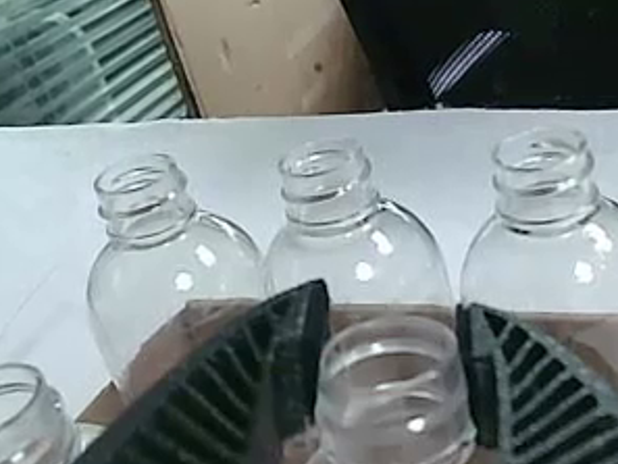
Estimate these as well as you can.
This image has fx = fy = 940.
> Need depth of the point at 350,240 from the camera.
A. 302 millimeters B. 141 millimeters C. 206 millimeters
C
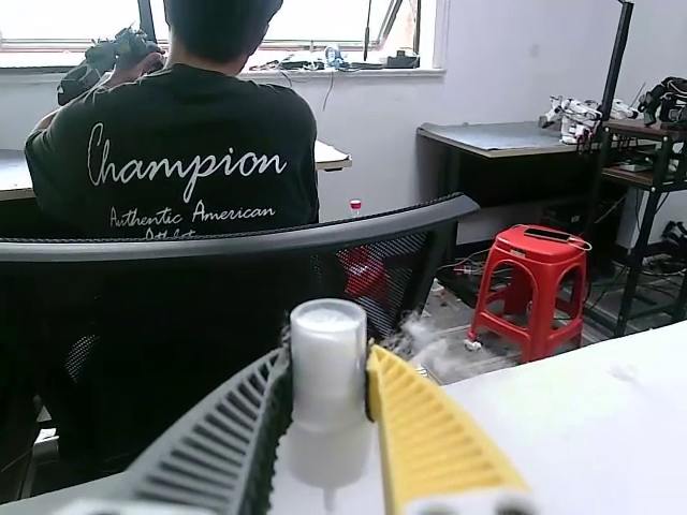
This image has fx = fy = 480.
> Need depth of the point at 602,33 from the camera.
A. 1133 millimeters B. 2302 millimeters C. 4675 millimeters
B
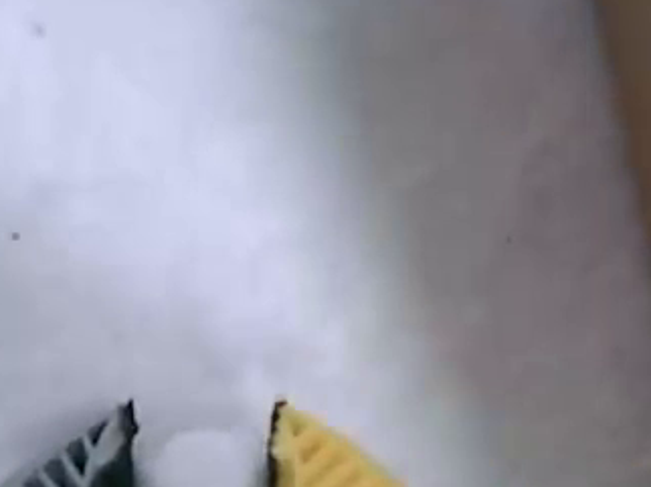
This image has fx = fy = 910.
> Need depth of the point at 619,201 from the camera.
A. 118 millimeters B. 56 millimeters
A
